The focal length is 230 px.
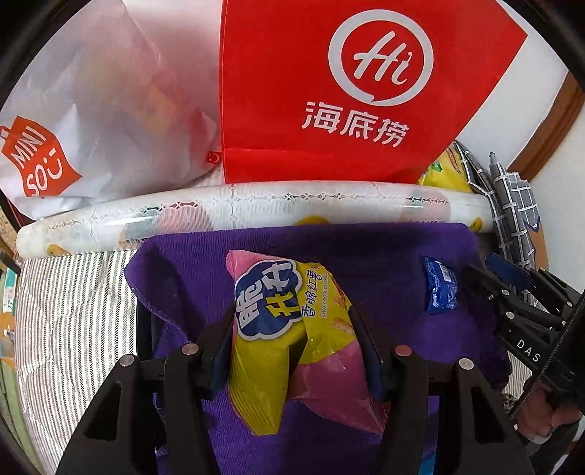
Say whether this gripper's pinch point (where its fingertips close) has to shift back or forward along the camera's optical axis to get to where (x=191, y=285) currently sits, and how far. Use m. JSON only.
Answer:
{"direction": "forward", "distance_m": 0.027}

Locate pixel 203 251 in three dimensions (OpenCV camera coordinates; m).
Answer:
(-0.068, 0.002, 0.153)

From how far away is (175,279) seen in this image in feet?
0.497

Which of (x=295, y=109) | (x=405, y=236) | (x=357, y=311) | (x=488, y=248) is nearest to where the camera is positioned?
(x=357, y=311)

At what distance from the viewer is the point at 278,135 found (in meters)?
0.170

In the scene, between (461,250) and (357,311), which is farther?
(461,250)

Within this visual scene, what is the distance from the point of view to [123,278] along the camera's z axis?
0.504 ft

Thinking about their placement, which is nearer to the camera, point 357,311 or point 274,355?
point 274,355

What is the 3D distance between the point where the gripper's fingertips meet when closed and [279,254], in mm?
52

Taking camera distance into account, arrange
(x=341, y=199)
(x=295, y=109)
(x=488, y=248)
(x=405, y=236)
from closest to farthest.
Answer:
(x=295, y=109), (x=341, y=199), (x=405, y=236), (x=488, y=248)

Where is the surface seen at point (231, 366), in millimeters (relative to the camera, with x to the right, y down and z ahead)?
(-27, 48, 80)

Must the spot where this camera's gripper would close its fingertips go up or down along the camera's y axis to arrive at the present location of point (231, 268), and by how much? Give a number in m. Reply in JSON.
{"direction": "up", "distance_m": 0.024}

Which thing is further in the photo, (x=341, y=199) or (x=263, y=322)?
(x=341, y=199)

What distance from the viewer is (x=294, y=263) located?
10.7 cm

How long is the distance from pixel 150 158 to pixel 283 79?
11.9cm

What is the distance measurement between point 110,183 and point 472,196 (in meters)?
0.412

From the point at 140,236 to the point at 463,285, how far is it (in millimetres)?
323

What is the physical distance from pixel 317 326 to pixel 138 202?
0.156m

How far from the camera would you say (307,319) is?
88mm

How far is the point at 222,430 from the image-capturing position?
0.115 m

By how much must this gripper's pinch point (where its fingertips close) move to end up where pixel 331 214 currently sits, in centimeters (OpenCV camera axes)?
(2.7, -6.2, 4.4)

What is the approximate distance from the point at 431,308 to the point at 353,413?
0.505 feet

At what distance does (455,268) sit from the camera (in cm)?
21.4

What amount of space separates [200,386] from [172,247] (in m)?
0.110

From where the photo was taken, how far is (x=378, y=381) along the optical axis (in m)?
0.065

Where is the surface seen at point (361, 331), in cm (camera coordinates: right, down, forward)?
(2.7, 3.5, 8.8)

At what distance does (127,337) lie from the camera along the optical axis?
13.4cm
